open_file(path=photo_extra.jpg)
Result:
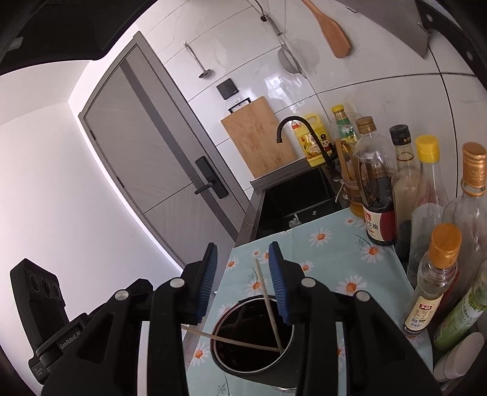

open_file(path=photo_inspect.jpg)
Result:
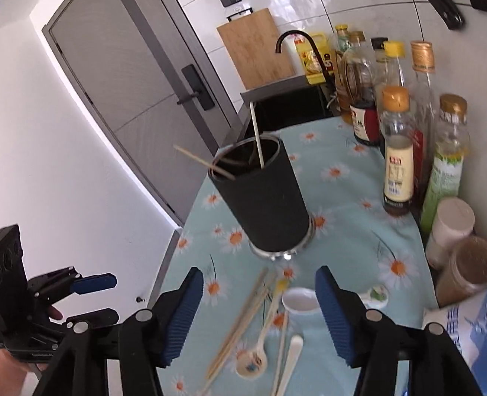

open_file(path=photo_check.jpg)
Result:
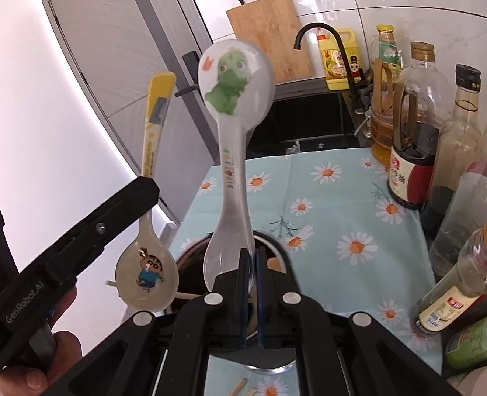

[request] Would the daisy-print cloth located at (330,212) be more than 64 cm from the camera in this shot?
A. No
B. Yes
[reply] A
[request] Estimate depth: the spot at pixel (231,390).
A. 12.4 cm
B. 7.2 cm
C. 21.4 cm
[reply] C
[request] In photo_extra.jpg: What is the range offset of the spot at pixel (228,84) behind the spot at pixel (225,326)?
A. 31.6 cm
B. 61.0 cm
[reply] B
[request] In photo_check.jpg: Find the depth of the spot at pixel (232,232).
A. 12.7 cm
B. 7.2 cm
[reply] A
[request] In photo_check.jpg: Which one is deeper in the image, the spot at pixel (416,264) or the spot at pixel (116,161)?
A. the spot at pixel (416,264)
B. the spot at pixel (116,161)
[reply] B
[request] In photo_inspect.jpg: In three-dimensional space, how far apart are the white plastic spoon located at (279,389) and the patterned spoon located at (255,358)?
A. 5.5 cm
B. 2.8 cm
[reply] A
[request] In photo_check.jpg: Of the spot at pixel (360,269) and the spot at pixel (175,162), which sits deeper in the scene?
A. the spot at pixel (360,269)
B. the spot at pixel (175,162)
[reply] B
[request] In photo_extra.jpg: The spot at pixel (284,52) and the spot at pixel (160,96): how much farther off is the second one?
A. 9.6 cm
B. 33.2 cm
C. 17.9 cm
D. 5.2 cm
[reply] B
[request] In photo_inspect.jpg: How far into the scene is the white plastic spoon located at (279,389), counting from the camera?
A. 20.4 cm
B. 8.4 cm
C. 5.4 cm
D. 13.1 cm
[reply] A
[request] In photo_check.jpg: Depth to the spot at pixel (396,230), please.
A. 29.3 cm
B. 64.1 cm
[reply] A
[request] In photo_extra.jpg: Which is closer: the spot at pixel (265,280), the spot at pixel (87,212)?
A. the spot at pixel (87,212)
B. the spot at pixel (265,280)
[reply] B
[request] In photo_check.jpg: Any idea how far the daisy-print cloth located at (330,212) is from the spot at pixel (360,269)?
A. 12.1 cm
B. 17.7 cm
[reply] A
